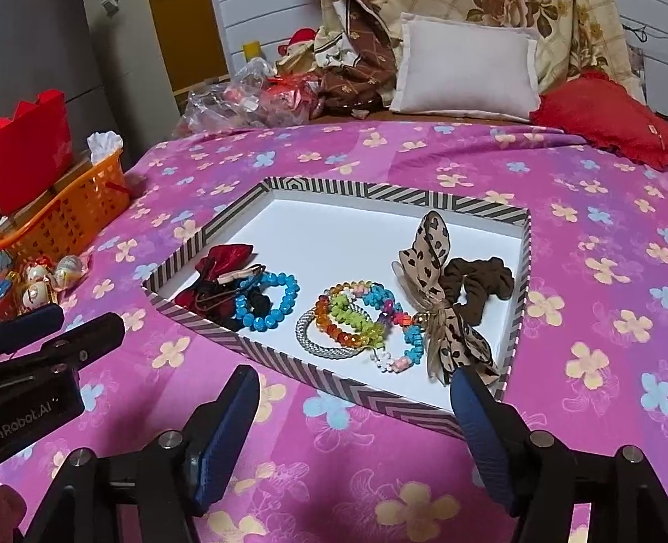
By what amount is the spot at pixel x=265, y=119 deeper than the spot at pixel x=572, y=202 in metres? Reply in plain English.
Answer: In this image, the spot at pixel x=265, y=119 is behind the spot at pixel x=572, y=202 by roughly 0.524 m.
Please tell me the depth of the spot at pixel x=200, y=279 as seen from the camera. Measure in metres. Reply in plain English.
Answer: From where the picture was taken, the spot at pixel x=200, y=279 is about 0.310 m away.
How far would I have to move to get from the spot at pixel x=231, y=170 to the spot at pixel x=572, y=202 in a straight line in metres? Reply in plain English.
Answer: The segment joining the spot at pixel x=231, y=170 and the spot at pixel x=572, y=202 has a length of 0.566 m.
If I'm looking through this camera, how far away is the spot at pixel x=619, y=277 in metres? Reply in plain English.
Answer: In this image, the depth of the spot at pixel x=619, y=277 is roughly 0.244 m.
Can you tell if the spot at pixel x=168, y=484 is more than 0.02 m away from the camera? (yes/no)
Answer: yes
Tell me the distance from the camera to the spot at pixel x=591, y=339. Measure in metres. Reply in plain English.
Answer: The estimated depth of the spot at pixel x=591, y=339 from the camera is 0.207 m.
